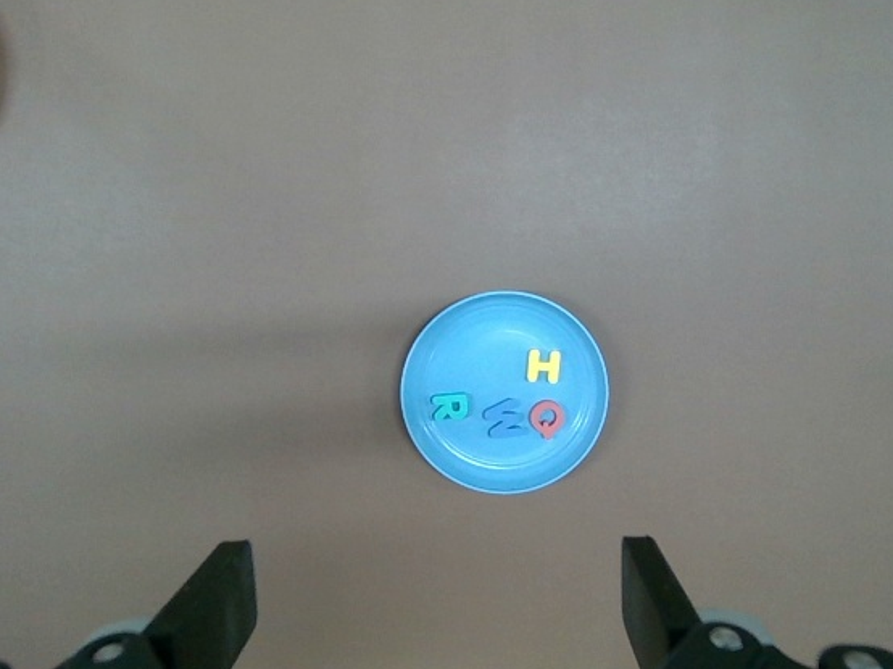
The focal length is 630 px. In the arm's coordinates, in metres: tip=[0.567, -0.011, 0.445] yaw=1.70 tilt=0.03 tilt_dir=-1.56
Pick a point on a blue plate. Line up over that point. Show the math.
Blue plate: at (477, 342)
Where the gripper would land: (480, 330)
Gap right in the picture ~ -0.003 m
Gap up in the picture ~ -0.012 m
Picture right, in the arm's axes = (cos(yaw), sin(yaw)) = (cos(1.70), sin(1.70)) = (-0.129, 0.992)
Picture up, in the arm's axes = (-sin(yaw), cos(yaw)) = (-0.992, -0.129)
Move = gap right * picture right + gap up * picture up = -0.003 * (-0.129, 0.992) + (-0.012) * (-0.992, -0.129) = (0.012, -0.001) m
Target = tip + move = (0.567, -0.011) + (0.012, -0.001) = (0.579, -0.012) m
Length of the move = sqrt(0.012**2 + (-0.001)**2) = 0.012 m
Lined up to begin with (within 0.02 m)? 0.012 < 0.02, so yes
